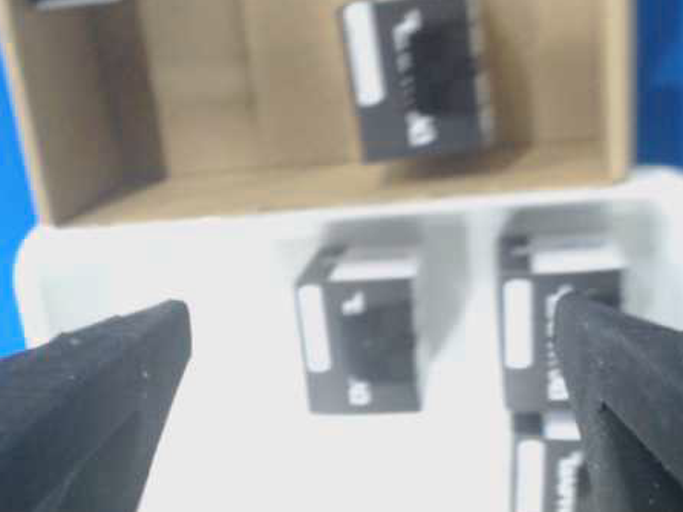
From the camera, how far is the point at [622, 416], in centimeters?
Estimated at 12.5 centimeters.
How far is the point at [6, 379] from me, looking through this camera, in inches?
About 4.3 inches.
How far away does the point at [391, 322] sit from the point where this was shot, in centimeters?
I'd say 39.3 centimeters.
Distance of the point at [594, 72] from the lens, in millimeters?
Roughly 402 millimeters.
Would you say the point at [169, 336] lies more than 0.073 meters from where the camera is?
Yep.
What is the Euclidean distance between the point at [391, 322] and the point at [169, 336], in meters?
Best guess: 0.250 meters.
